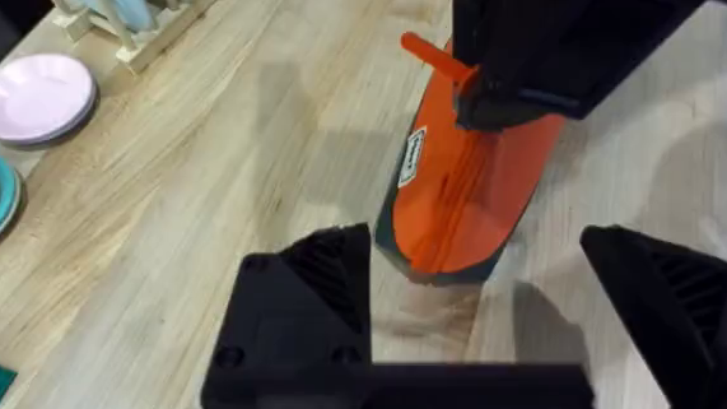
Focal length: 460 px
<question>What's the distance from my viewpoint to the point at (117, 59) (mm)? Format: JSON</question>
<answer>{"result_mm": 374}</answer>
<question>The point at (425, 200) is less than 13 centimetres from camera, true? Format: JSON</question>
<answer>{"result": false}</answer>
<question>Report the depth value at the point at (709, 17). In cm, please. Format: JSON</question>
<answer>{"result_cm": 40.0}</answer>
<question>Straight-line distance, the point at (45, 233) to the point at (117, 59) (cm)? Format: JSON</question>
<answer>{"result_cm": 15.1}</answer>
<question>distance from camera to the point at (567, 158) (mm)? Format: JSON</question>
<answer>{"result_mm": 335}</answer>
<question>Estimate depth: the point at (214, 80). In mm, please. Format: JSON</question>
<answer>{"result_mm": 365}</answer>
